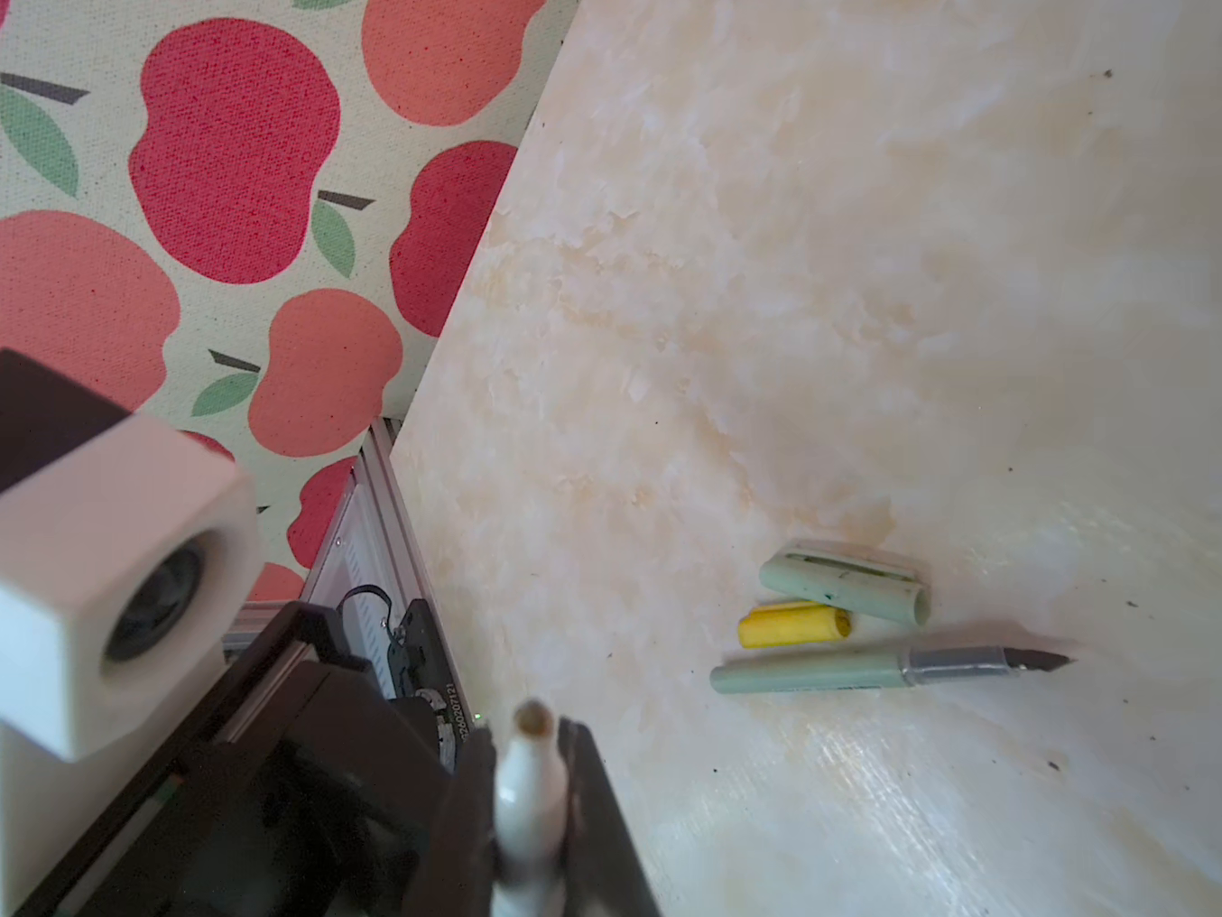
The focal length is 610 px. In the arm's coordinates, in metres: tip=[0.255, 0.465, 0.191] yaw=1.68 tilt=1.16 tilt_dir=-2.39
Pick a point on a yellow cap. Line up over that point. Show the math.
Yellow cap: at (796, 621)
Spot straight below the gripper: (966, 698)
Offset right in the image ≈ -0.049 m
Offset up in the image ≈ 0.023 m
Image right, in the arm's axes = (cos(yaw), sin(yaw)) = (cos(1.68), sin(1.68)) = (-0.109, 0.994)
Image up, in the arm's axes = (-sin(yaw), cos(yaw)) = (-0.994, -0.109)
Move = offset right · image right + offset up · image up = -0.049 · (-0.109, 0.994) + 0.023 · (-0.994, -0.109) = (-0.018, -0.051) m
Goal = tip + move = (0.255, 0.465) + (-0.018, -0.051) = (0.237, 0.414) m
Distance to move = √((-0.018)² + (-0.051)²) = 0.054 m
Already lined up (within 0.02 m)? 0.054 ≥ 0.02, so no
